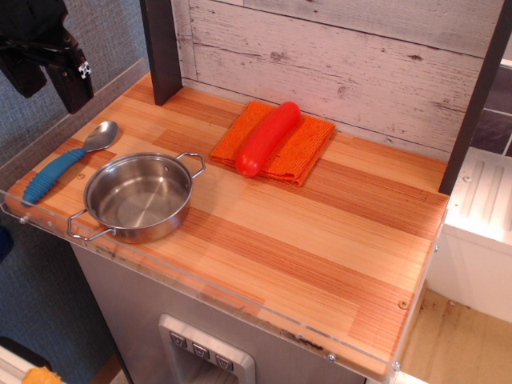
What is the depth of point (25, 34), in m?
0.358
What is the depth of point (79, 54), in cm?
37.6
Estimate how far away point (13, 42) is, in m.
0.365
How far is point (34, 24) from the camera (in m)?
0.363
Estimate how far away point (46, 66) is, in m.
0.370
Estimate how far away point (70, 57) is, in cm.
36.3
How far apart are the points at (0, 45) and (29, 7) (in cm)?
5.8
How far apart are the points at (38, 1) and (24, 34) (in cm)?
2.7
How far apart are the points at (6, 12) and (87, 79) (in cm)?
7.4
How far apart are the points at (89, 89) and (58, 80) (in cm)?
3.5
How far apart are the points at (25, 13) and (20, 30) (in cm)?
1.3
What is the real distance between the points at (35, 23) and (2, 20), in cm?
2.2
